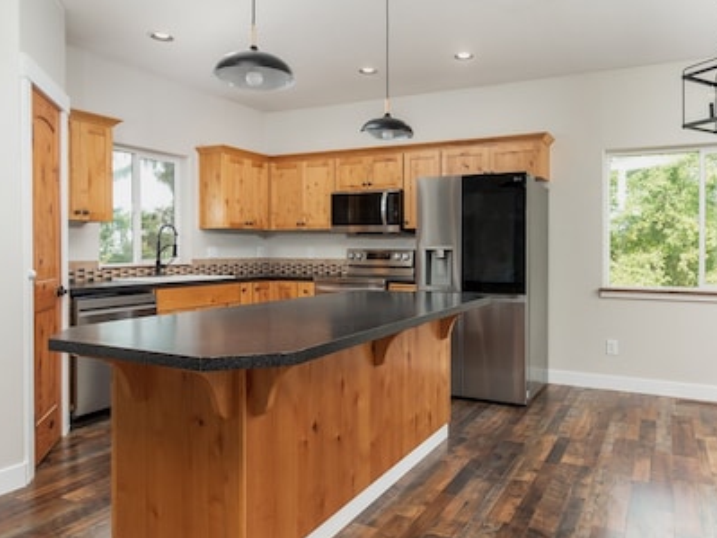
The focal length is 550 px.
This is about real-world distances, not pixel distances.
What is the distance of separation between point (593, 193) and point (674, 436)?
2.17 metres

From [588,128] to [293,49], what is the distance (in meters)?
2.63

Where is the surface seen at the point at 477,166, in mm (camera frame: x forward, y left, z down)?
(4923, -1100, -940)

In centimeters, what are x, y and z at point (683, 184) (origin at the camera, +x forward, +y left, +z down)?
(447, -282, -73)

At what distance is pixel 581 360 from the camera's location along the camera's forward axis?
481 centimetres

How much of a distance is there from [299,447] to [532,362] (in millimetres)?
2865

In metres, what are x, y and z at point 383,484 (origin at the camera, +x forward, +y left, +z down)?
(2.79, -0.14, 1.09)

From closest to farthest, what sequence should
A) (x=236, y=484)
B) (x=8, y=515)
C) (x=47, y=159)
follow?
(x=236, y=484)
(x=8, y=515)
(x=47, y=159)

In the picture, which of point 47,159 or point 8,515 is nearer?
point 8,515

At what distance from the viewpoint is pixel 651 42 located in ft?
12.9

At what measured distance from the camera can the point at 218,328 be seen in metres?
2.05

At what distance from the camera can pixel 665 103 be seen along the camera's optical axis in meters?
4.38

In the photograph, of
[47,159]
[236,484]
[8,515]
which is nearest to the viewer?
[236,484]

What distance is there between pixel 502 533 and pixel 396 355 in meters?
0.98

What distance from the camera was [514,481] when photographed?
2.88 metres

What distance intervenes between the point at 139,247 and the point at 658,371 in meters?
4.80

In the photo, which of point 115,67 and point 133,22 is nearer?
point 133,22

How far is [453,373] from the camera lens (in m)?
4.62

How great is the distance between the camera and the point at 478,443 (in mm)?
3483

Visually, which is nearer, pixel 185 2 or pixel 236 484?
pixel 236 484

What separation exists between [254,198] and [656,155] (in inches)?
158

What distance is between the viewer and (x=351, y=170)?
5.70 m

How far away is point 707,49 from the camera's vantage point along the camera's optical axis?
13.3 feet
